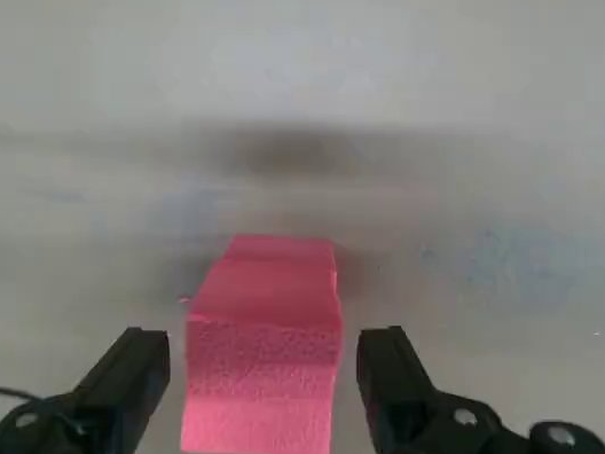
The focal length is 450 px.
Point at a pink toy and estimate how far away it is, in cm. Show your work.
Location: (264, 323)
Opposite edges: (187, 341), (339, 352)
Size in the image = √((339 - 187)² + (352 - 341)²) = 152 px
Actual size ≈ 5.9 cm
Depth = focal length × actual size / size in the image = 450 × 5.9 / 152 = 17.5 cm
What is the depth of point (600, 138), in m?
0.270
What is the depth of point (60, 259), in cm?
28.8
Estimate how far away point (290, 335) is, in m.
0.169
